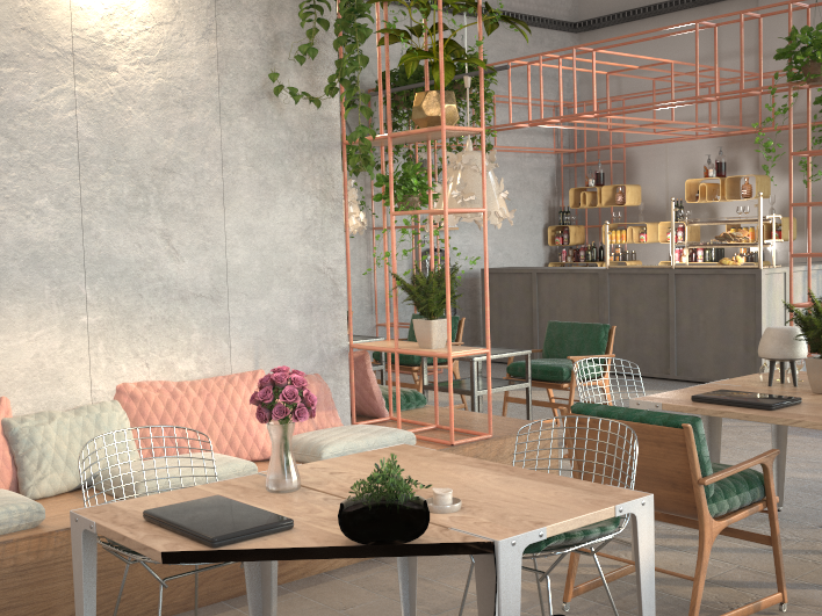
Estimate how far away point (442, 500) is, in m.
3.07
